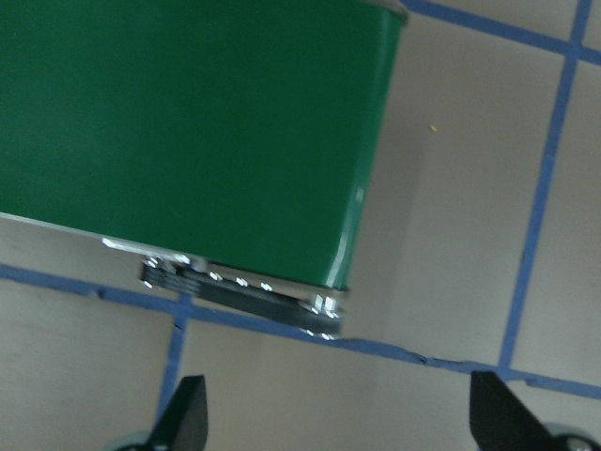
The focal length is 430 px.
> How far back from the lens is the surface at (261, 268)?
The surface at (261, 268) sits about 25.1 cm away.
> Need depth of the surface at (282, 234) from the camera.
It's about 25.1 cm away.
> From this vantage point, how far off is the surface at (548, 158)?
33.0 cm from the camera.
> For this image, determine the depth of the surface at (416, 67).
The surface at (416, 67) sits about 31.9 cm away.
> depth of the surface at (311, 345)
32.9 cm, roughly.
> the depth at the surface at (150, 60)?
About 23.9 cm.
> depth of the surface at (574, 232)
About 33.7 cm from the camera.
